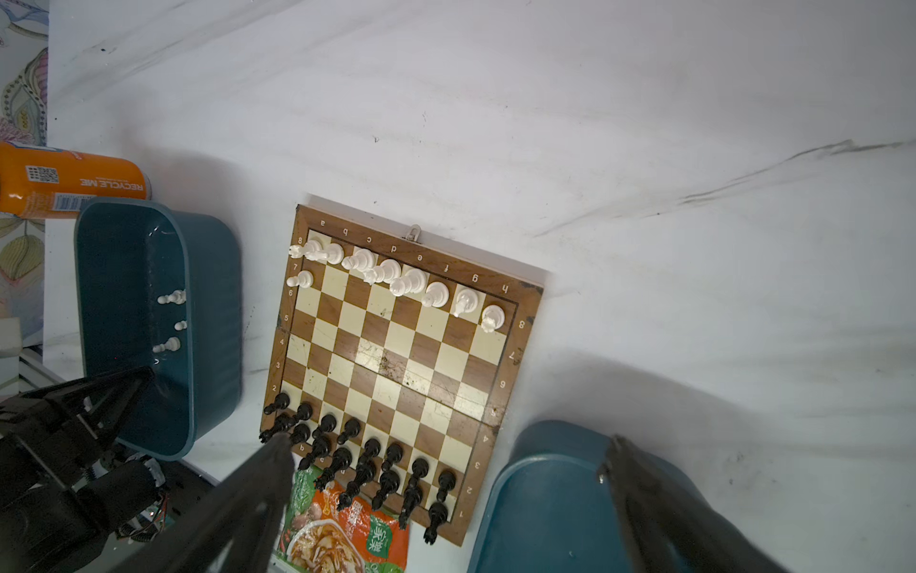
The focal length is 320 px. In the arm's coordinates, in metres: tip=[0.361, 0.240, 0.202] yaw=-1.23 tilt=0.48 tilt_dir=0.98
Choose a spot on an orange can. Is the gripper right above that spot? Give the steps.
Orange can: at (69, 186)
Spot straight below the gripper: (506, 319)
Gap right in the image ~ -0.419 m
Gap up in the image ~ 0.109 m
Image right, in the arm's axes = (cos(yaw), sin(yaw)) = (cos(-1.23), sin(-1.23)) = (0.334, -0.942)
Image up, in the arm's axes = (-sin(yaw), cos(yaw)) = (0.942, 0.334)
Move = gap right * image right + gap up * image up = -0.419 * (0.334, -0.942) + 0.109 * (0.942, 0.334) = (-0.037, 0.431) m
New position = tip + move = (0.361, 0.240) + (-0.037, 0.431) = (0.324, 0.671) m
Length of the move = sqrt((-0.037)**2 + 0.431**2) = 0.433 m
Lined up (within 0.02 m)? 0.433 >= 0.02, so no
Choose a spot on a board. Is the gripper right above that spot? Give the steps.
Board: at (396, 347)
Spot straight below the gripper: (506, 319)
Gap right in the image ~ -0.100 m
Gap up in the image ~ -0.031 m
Image right, in the arm's axes = (cos(yaw), sin(yaw)) = (cos(-1.23), sin(-1.23)) = (0.334, -0.942)
Image up, in the arm's axes = (-sin(yaw), cos(yaw)) = (0.942, 0.334)
Move = gap right * image right + gap up * image up = -0.100 * (0.334, -0.942) + (-0.031) * (0.942, 0.334) = (-0.063, 0.084) m
New position = tip + move = (0.361, 0.240) + (-0.063, 0.084) = (0.298, 0.324) m
Length of the move = sqrt((-0.063)**2 + 0.084**2) = 0.105 m
Lined up (within 0.02 m)? 0.105 >= 0.02, so no
